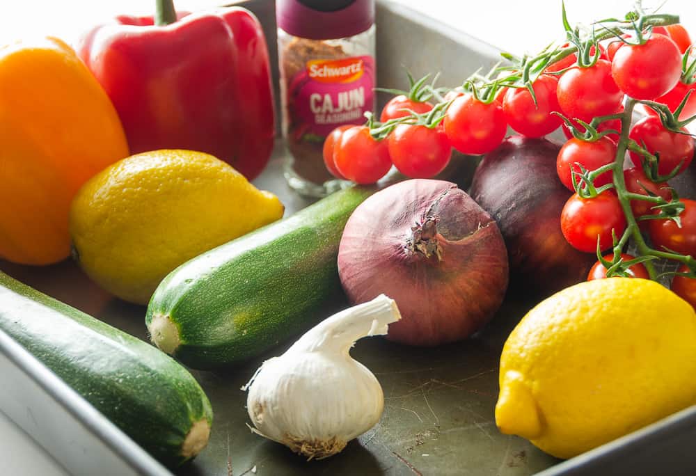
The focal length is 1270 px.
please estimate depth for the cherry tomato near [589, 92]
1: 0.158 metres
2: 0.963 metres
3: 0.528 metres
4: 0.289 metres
3
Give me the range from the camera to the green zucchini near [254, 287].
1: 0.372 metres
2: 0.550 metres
2
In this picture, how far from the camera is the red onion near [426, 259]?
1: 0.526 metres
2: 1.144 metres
1
